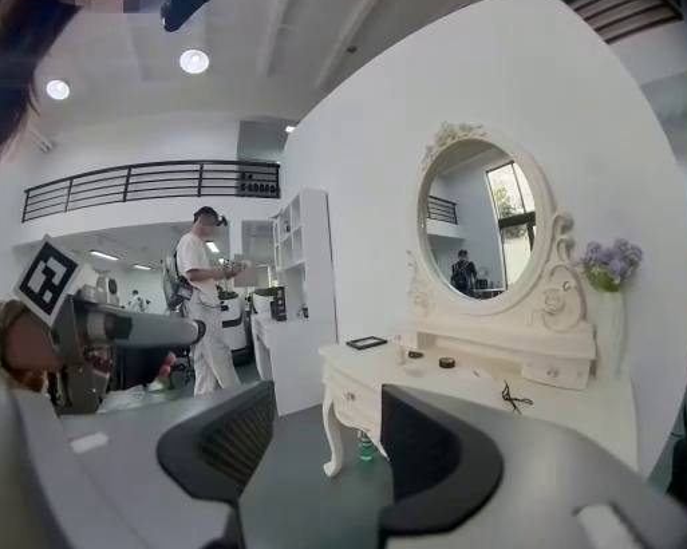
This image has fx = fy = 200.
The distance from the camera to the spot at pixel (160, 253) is 10 ft.
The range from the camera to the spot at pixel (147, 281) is 9 ft.
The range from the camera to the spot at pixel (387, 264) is 4 ft.
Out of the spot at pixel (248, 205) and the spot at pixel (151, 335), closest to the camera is the spot at pixel (151, 335).
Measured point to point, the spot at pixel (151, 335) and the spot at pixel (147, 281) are 14 ft apart.
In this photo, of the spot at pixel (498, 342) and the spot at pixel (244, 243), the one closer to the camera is the spot at pixel (498, 342).
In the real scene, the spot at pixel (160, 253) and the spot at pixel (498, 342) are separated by 16 ft, point to point.
